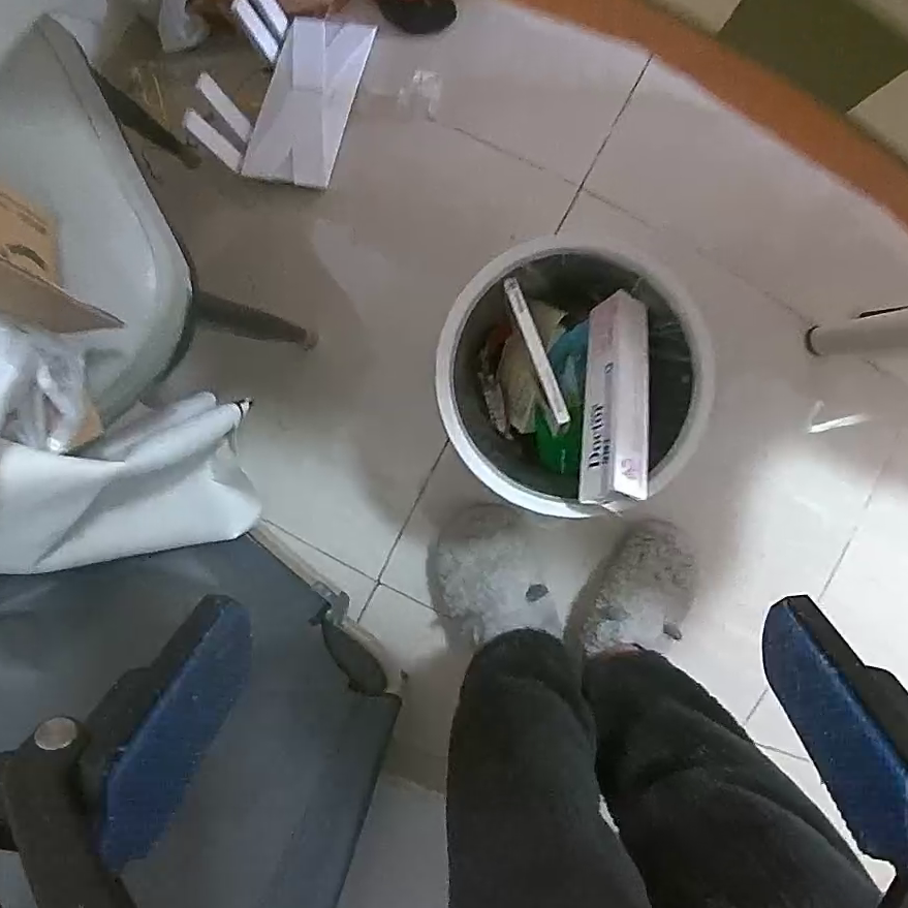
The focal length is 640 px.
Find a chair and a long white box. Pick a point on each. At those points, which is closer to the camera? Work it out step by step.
Chair: at (105, 230), depth ≈ 37.1 cm
Long white box: at (615, 410), depth ≈ 54.3 cm
Comparison: 37.1 < 54.3
Answer: chair
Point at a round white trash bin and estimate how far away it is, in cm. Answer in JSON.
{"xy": [573, 376], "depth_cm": 61.3}
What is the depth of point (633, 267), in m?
0.566
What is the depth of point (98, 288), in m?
0.368
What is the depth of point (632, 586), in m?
0.774
